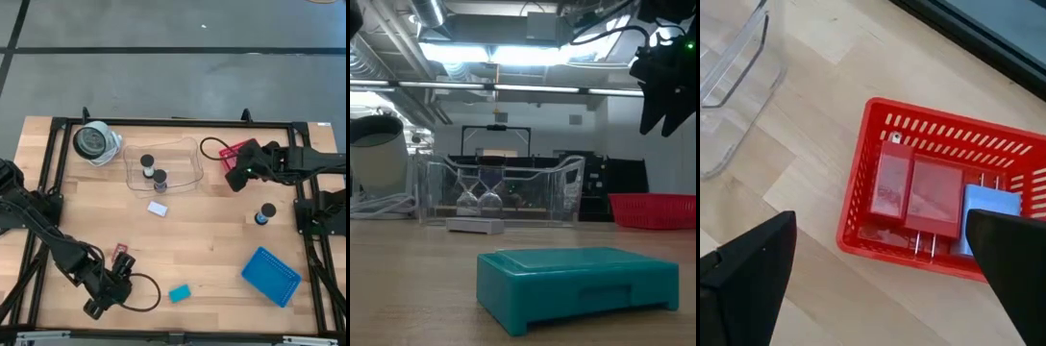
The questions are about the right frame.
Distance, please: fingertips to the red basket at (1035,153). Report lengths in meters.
Approx. 0.188 meters

